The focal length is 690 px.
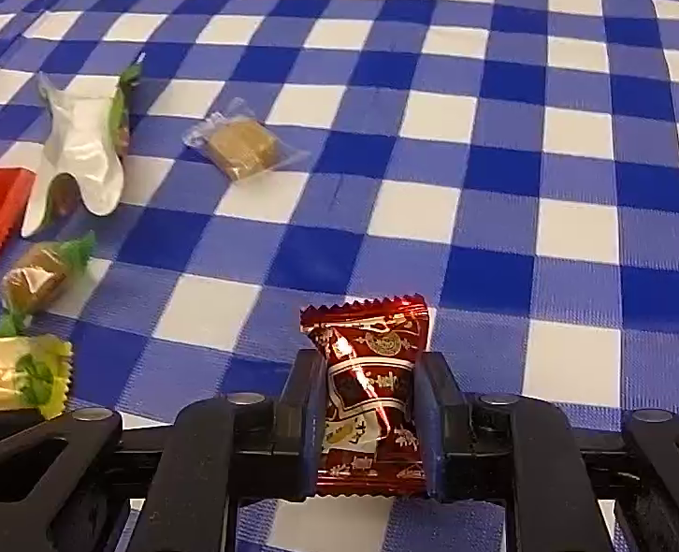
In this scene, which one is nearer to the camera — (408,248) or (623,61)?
(408,248)

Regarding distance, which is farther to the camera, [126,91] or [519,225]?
[126,91]

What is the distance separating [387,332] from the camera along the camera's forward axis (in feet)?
0.477

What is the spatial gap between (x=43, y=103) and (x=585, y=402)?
0.270 metres

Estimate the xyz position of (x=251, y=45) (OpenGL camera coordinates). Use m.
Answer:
(-0.043, 0.108, -0.318)

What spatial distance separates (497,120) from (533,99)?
0.88 inches

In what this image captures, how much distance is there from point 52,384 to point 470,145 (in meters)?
0.169

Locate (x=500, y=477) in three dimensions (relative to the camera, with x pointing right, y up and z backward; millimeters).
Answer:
(22, -28, -91)

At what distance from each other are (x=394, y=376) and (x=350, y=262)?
90 millimetres

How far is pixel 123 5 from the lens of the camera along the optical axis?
362 mm

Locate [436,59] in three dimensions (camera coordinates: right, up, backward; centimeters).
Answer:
(4.3, 9.5, -29.7)

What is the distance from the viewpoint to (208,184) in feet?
0.839

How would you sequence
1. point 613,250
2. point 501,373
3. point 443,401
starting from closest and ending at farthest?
point 443,401 → point 501,373 → point 613,250

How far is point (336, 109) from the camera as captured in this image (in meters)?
0.279

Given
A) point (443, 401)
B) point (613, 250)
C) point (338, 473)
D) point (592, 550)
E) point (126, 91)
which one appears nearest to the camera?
point (592, 550)

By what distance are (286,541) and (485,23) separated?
0.829 ft

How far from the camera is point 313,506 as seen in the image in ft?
0.560

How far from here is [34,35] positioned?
35.2 centimetres

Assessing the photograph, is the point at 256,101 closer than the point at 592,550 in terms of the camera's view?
No

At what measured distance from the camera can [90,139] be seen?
245 millimetres

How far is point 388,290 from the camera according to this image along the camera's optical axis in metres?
0.216

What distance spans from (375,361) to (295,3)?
0.848 feet

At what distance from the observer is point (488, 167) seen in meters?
0.248
